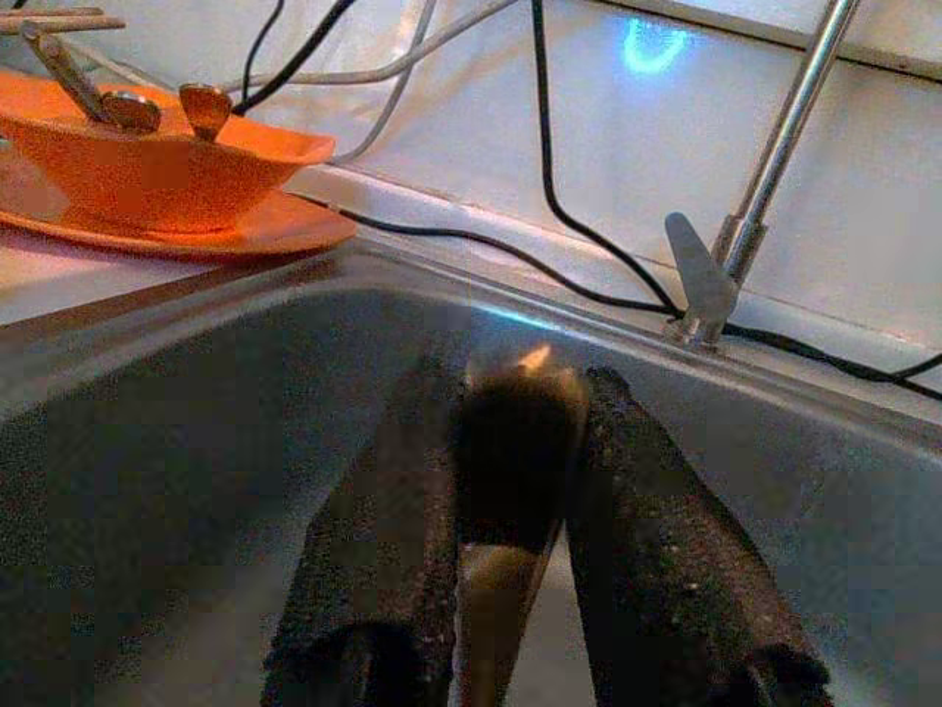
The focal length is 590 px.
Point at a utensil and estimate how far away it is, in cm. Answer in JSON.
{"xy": [208, 106], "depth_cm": 24.2}
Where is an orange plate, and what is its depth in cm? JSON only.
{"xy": [286, 224], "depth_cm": 36.9}
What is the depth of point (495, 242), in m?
0.455
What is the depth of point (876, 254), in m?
0.412
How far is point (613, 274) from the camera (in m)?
0.439
